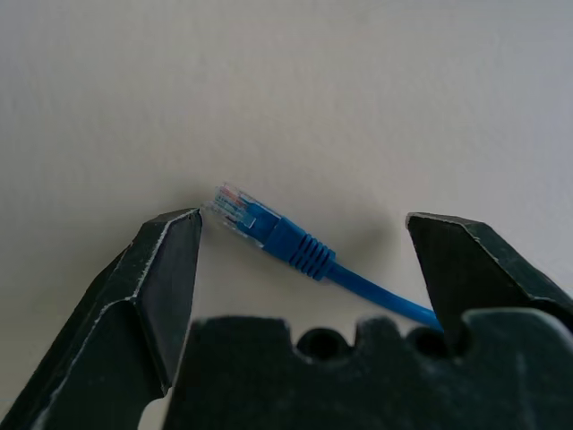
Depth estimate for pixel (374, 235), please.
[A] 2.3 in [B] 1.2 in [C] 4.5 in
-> C
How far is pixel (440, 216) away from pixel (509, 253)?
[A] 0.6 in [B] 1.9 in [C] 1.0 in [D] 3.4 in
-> C
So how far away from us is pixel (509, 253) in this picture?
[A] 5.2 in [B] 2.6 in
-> B
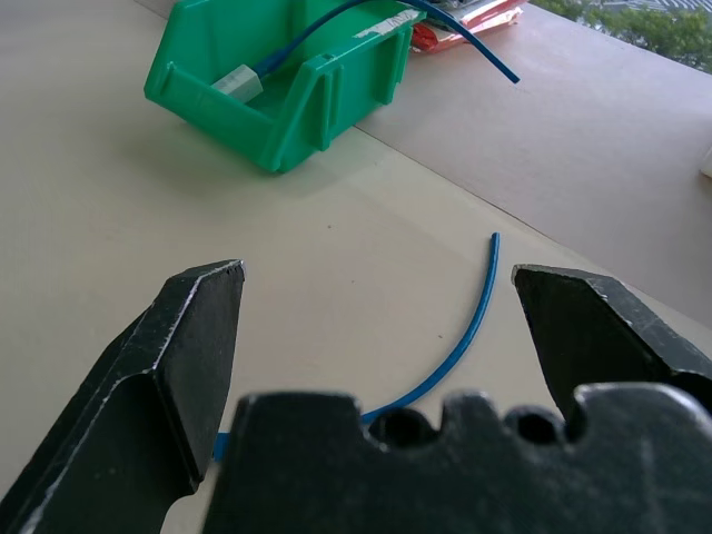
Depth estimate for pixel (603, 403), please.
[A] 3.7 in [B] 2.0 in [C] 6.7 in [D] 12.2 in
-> B
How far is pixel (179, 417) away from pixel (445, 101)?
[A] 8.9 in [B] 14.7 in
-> B
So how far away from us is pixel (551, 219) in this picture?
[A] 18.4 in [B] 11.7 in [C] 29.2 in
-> B
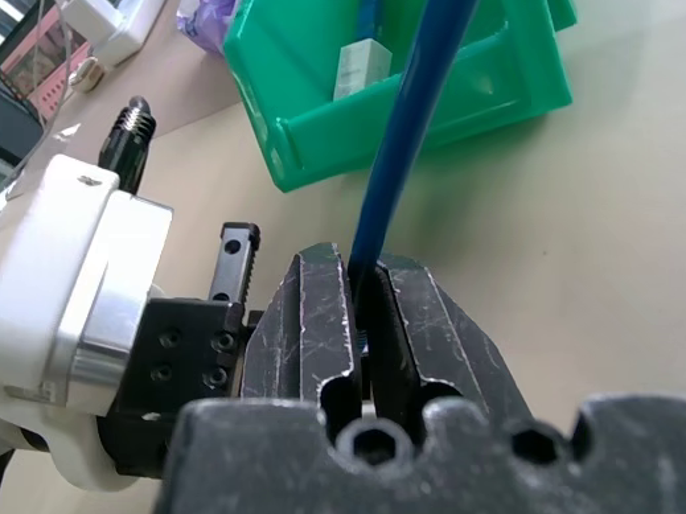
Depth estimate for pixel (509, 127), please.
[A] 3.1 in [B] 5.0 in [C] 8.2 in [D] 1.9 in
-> C
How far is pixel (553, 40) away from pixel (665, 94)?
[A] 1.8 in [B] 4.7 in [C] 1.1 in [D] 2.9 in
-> A
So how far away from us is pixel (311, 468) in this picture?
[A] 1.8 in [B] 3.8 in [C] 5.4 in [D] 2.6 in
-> A
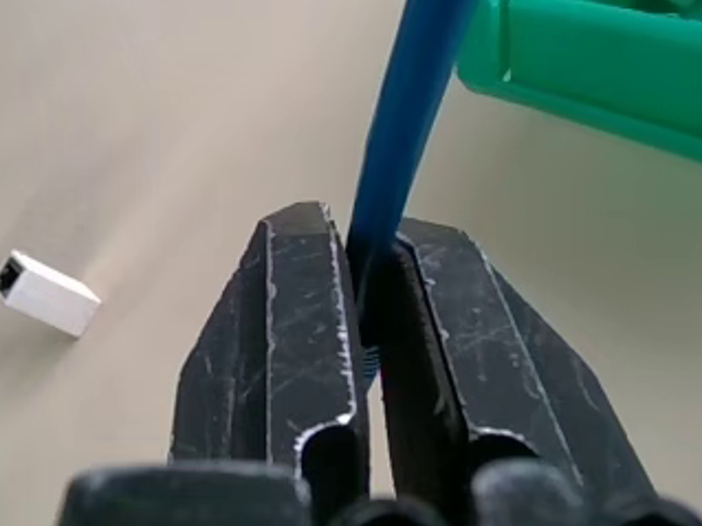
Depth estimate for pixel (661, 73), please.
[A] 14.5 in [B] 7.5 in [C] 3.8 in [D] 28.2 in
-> B
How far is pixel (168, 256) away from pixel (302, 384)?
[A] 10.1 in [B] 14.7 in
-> A
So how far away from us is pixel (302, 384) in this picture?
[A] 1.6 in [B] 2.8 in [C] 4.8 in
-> B
